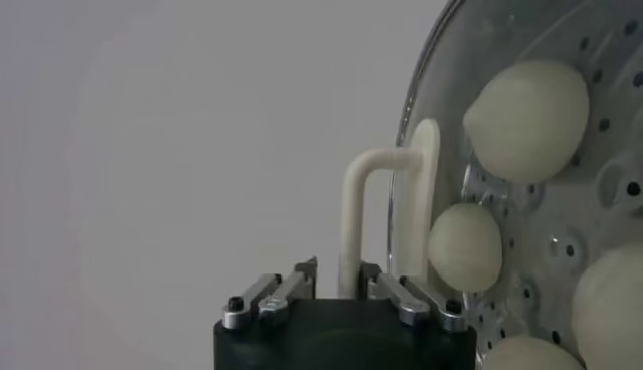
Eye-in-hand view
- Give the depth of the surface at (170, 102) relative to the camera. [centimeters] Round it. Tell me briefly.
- 48 cm, roughly.
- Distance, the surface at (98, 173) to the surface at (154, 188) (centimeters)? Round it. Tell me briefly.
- Around 9 cm, point to point.
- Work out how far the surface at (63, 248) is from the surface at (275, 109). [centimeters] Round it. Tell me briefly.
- Estimated: 40 cm.
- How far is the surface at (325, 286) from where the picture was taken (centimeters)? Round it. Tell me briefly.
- I'd estimate 55 cm.
